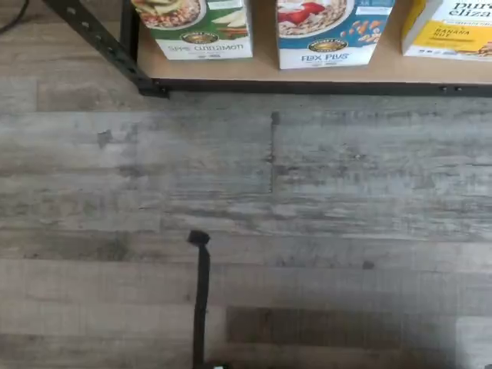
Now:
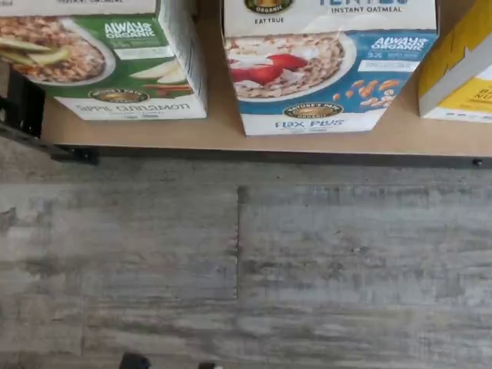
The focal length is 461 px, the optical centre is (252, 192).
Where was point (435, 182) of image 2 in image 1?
[415, 107]
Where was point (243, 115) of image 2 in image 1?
[281, 50]
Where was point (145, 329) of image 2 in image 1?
[206, 214]
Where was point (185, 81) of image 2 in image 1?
[244, 26]
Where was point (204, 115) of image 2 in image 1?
[251, 55]
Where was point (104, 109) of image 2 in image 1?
[186, 49]
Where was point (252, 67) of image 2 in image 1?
[291, 11]
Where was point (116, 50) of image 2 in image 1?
[209, 2]
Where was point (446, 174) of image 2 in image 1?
[423, 101]
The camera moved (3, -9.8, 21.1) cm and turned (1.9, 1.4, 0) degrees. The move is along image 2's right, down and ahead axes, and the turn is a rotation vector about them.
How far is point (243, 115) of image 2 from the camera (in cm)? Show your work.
In image 1: (281, 50)
Lens distortion: small
Corrected for the turn = (281, 50) rotated by (-1.9, -1.4, 0) degrees = (269, 67)
Parallax in y = 67 − 115 = -48 px
Pixels from centre = 67 − 192 = -125 px
Depth = (focal length × move down − pixels from centre × move ahead) / parallax = (461 × (-9.8) − (-125) × 21.1) / (-48) = (-4517.8 − (-2637.5)) / (-48) = -1880.3 / (-48) = 39.2 cm
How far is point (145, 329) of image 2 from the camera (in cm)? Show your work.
In image 1: (206, 214)
Lens distortion: small
Corrected for the turn = (206, 214) rotated by (-1.9, -1.4, 0) degrees = (194, 229)
Parallax in y = 229 − 329 = -100 px
Pixels from centre = 229 − 192 = 37 px
Depth = (focal length × move down − pixels from centre × move ahead) / parallax = (461 × (-9.8) − 37 × 21.1) / (-100) = (-4517.8 − 780.7) / (-100) = -5298.5 / (-100) = 53.0 cm
